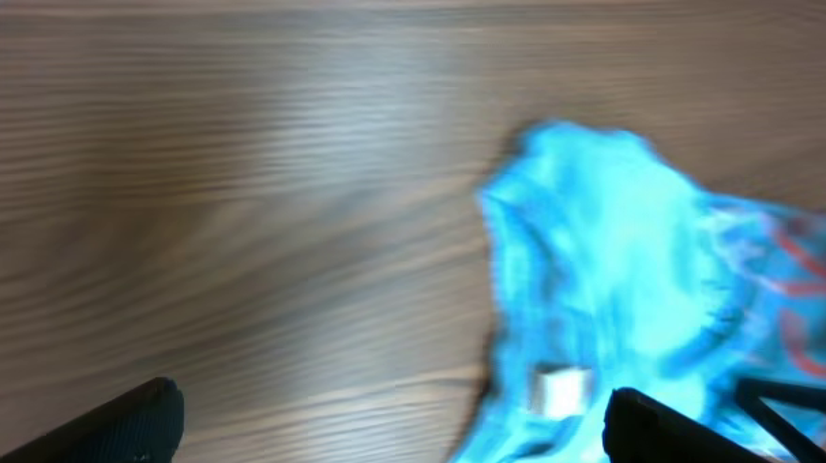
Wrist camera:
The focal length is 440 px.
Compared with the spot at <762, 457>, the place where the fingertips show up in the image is higher.
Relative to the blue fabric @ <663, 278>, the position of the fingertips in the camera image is lower.
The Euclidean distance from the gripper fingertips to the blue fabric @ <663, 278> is 27.5 cm.
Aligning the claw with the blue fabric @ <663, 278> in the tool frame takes 18.2 cm right and 8.0 cm down.
